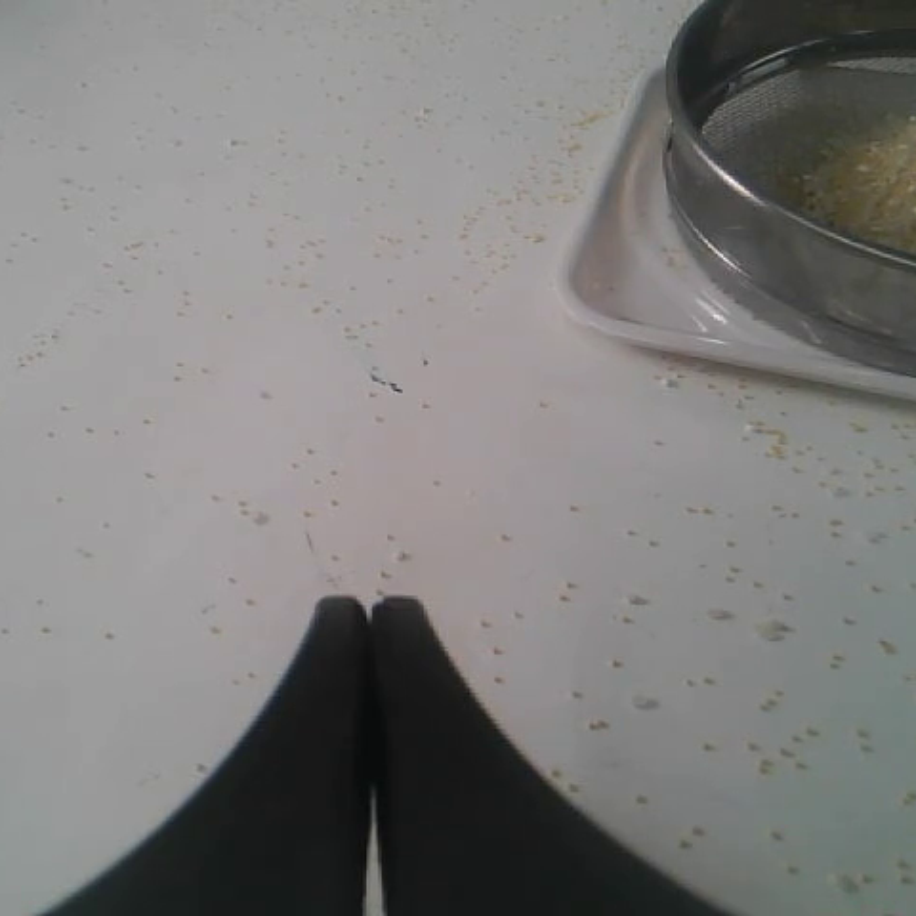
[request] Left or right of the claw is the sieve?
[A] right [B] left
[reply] [A]
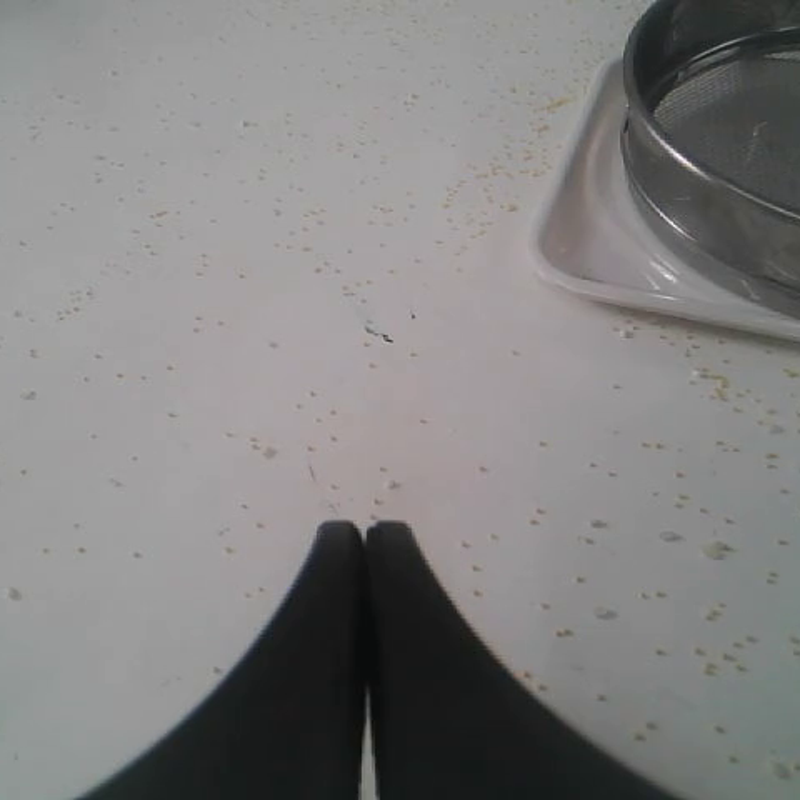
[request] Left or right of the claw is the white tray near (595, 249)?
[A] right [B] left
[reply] [A]
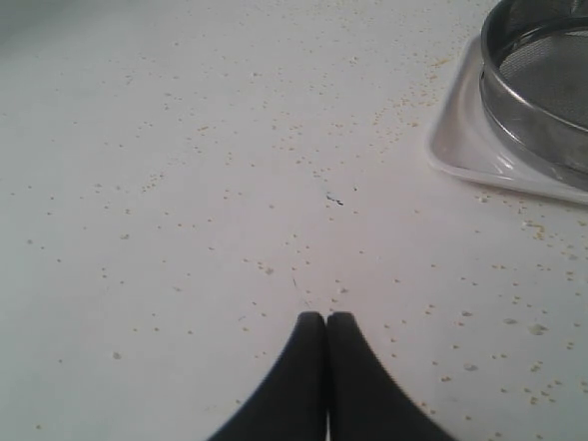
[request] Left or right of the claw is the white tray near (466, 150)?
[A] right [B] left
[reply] [A]
